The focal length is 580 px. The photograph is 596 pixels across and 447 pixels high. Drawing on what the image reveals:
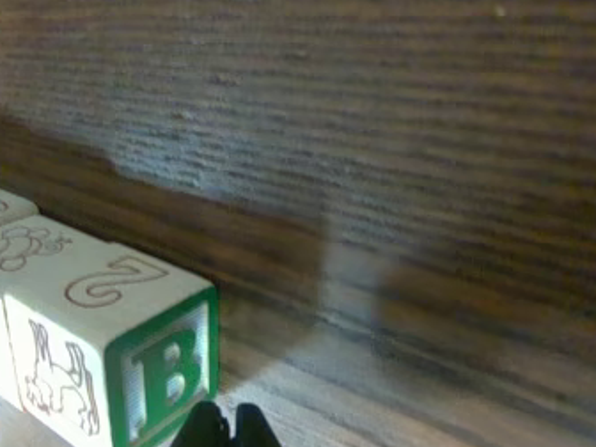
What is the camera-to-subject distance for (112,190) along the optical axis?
0.125 meters

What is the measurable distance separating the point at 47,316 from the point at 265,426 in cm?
4.5

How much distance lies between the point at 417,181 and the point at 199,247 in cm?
4.8

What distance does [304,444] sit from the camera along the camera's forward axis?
0.115 metres

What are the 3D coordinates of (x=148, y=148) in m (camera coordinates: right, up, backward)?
(-0.031, 0.015, -0.115)

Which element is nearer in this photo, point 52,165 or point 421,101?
point 421,101

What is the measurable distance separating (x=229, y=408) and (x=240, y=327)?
0.022m

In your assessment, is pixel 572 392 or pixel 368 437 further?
pixel 368 437

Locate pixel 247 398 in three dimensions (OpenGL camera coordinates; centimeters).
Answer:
(-1.1, -3.7, -12.1)

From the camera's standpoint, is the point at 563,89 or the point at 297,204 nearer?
the point at 563,89

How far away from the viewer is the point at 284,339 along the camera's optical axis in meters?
0.110

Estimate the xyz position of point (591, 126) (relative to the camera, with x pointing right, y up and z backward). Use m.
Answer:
(0.034, 0.011, -0.072)

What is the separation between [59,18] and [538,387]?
0.113 m

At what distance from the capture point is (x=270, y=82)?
9.4cm

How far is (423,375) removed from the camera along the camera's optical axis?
0.095 m

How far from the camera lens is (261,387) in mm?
117

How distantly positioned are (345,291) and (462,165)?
29 millimetres

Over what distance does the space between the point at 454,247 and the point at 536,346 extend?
17mm

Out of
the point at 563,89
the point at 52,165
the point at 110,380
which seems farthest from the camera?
the point at 52,165

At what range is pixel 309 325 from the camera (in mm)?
105

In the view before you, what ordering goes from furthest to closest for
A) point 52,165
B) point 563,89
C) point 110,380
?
point 52,165
point 110,380
point 563,89

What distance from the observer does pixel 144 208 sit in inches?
4.76

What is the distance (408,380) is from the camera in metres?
0.097
